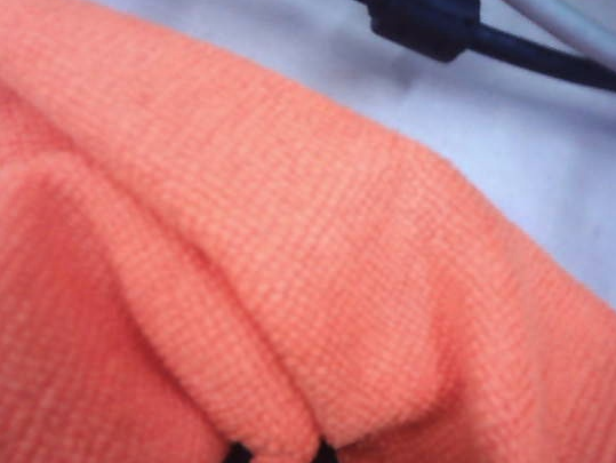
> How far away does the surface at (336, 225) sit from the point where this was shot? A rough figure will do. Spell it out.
Three inches.
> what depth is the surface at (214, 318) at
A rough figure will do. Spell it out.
Three inches.
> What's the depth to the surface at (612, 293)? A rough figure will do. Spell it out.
Five inches.
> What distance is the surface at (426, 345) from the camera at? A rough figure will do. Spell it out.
Three inches.
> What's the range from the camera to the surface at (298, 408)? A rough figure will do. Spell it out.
Three inches.
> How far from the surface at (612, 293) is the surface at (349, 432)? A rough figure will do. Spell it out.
Four inches.
